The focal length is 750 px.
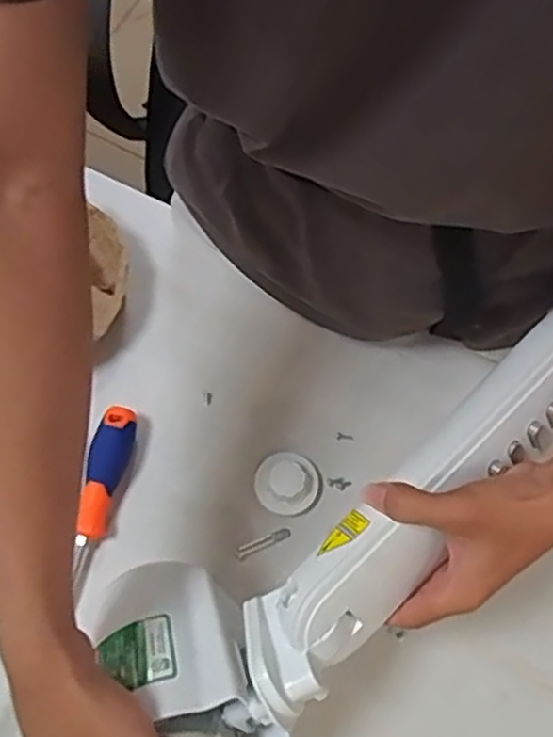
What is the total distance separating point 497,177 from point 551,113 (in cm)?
4.6

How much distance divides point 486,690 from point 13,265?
0.451m

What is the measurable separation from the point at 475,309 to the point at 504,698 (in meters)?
0.292

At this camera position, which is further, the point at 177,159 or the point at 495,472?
the point at 177,159

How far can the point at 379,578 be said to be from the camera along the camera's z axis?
1.488 ft

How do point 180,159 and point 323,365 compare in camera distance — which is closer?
point 180,159

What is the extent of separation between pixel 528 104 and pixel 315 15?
9.6cm

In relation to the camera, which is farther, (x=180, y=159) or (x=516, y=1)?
(x=180, y=159)

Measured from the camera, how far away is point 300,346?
0.652 metres

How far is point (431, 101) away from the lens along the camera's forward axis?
0.331 metres

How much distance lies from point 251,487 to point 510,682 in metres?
0.250

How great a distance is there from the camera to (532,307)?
0.533 metres

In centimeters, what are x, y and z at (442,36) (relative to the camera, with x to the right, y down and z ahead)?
(6.5, -12.9, 30.0)

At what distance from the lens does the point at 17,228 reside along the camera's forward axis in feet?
1.113

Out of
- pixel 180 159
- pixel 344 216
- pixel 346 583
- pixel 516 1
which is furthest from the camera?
pixel 180 159

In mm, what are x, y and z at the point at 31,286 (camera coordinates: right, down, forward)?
(-112, -37, 347)

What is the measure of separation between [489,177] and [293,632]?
274 millimetres

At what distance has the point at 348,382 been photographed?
64.4 centimetres

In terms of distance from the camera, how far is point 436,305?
1.749 feet

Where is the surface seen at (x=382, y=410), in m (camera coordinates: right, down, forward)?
(0.091, 0.037, 0.632)

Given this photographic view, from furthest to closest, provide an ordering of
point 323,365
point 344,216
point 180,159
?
point 323,365 → point 180,159 → point 344,216

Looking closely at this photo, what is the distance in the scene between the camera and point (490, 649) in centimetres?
55.8

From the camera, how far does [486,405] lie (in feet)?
1.536
